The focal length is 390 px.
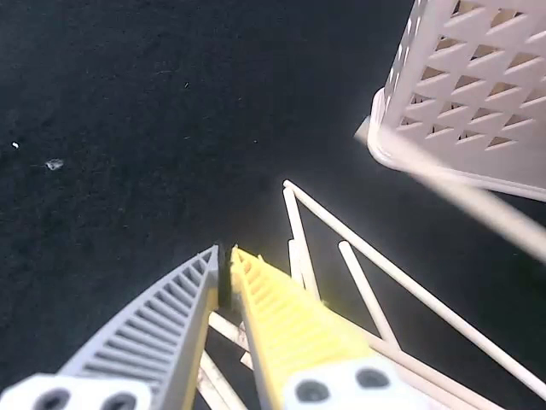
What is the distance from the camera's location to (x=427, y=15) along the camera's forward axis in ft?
0.54

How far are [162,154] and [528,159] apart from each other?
0.20m

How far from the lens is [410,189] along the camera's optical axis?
228 millimetres

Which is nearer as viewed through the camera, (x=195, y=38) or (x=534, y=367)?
(x=534, y=367)

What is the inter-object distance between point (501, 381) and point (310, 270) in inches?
3.80

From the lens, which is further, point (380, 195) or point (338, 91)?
point (338, 91)

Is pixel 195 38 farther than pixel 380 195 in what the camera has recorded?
Yes

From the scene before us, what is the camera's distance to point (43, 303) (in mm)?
182

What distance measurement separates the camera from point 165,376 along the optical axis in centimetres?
7.8

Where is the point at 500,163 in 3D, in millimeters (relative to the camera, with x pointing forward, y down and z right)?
(214, -20, 130)

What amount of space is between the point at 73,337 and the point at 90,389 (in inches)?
4.83

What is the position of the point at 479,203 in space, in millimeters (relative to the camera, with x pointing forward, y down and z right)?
(224, 2, 124)

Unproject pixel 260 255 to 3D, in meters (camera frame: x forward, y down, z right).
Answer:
(0.200, 0.029, -0.001)

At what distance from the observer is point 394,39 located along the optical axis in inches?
12.03

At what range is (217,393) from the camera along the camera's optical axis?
0.16 m

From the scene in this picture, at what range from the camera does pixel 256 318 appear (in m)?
0.10

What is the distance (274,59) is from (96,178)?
0.15 m

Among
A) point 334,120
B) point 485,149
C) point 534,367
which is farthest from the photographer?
point 334,120

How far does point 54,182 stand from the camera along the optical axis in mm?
219

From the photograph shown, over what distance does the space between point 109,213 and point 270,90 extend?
0.441 ft

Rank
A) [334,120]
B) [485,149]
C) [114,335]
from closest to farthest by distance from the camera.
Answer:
[114,335], [485,149], [334,120]

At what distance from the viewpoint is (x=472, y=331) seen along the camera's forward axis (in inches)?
7.23

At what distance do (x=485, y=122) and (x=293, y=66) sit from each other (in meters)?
0.14
